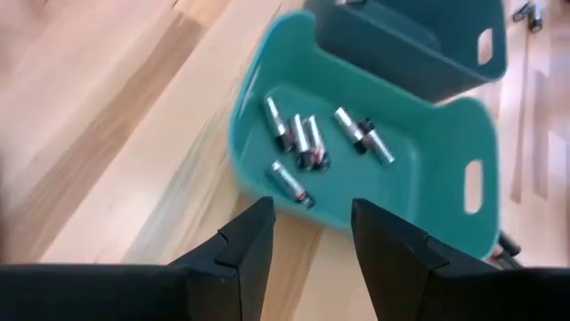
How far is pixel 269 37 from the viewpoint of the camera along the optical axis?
19.6cm

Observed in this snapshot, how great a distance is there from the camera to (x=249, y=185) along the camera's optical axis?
0.529ft

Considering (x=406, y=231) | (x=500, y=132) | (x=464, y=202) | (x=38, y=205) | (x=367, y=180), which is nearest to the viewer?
(x=406, y=231)

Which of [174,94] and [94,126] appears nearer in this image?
[94,126]

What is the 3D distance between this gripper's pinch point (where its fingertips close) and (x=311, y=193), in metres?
0.14

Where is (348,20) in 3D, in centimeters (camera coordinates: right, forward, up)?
(5.4, 25.2, 12.5)

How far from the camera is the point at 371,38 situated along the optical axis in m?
0.26

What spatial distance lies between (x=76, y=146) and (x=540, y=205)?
476 mm

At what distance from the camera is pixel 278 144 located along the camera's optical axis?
9.80 inches

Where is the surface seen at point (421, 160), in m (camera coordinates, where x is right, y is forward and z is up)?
(0.136, 0.292, 0.003)

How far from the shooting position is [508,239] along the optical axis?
0.29 meters

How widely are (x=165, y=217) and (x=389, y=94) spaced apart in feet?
0.70

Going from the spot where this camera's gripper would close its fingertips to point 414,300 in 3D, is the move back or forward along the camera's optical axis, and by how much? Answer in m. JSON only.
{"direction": "back", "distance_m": 0.046}

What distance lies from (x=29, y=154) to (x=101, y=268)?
22.3cm

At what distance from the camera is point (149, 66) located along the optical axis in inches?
9.53

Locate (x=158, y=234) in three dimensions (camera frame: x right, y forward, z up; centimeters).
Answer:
(-9.3, 20.8, -5.1)

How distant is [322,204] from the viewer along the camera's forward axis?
24.9 cm

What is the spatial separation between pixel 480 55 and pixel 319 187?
23.5 cm

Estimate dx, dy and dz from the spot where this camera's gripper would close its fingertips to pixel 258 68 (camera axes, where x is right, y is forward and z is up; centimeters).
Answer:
(-3.0, 9.2, 8.6)

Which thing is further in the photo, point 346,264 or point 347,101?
point 347,101

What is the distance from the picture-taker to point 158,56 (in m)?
0.25

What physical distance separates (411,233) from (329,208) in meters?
0.18

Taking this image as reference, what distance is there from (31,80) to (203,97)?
12.2 cm

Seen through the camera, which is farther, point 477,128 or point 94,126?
point 477,128

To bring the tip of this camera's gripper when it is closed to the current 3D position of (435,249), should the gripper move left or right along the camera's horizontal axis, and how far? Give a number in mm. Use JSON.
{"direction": "right", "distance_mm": 24}

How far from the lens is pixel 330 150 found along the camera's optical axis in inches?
10.59

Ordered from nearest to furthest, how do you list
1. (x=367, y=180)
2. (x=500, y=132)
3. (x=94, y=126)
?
(x=94, y=126), (x=367, y=180), (x=500, y=132)
